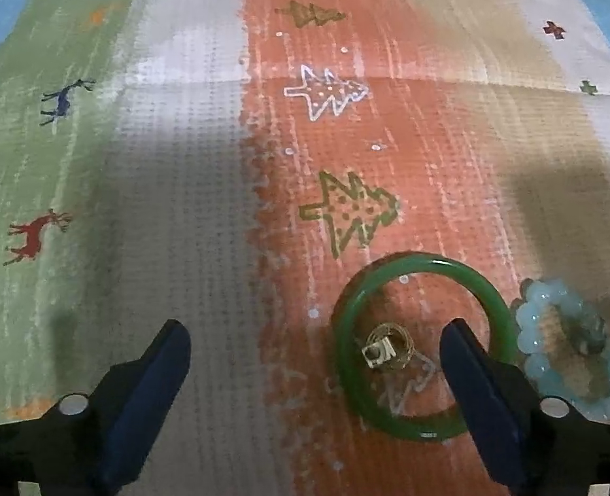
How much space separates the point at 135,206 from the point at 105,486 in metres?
0.129

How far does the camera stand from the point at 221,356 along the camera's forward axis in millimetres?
143

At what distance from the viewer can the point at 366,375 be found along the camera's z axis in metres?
0.144

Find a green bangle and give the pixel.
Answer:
(412, 260)

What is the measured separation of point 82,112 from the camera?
0.181 meters

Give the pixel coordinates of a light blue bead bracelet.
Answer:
(531, 315)

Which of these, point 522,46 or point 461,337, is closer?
point 461,337

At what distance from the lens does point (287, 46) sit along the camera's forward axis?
0.206m

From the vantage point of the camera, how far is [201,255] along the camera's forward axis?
15.8 cm

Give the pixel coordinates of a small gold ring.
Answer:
(388, 349)

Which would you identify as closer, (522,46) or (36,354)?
(36,354)

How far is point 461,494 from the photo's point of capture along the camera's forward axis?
12.7 centimetres

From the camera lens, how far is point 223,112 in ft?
0.606

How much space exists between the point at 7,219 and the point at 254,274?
127mm

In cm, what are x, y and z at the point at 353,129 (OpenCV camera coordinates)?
(2.3, -5.7, 18.7)

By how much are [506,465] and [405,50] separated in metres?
0.219

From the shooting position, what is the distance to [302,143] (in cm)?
18.1

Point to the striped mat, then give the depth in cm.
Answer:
[177,184], 16.9 cm

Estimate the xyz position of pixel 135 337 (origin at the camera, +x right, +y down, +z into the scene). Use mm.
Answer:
(-65, 35, 143)

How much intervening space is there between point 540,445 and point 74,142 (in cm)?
21.6

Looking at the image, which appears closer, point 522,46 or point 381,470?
point 381,470
